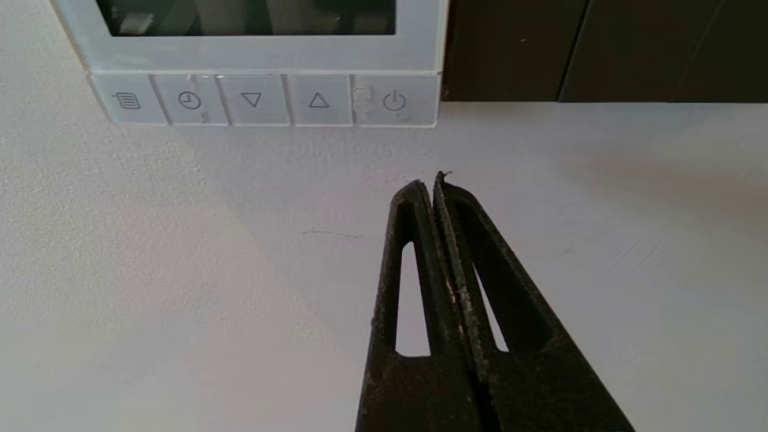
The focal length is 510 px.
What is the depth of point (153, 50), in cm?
11.4
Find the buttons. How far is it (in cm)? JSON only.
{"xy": [264, 101], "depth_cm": 12.3}
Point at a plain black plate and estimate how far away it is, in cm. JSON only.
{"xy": [603, 14], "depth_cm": 11.0}
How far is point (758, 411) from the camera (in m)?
0.232
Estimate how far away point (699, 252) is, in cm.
17.0
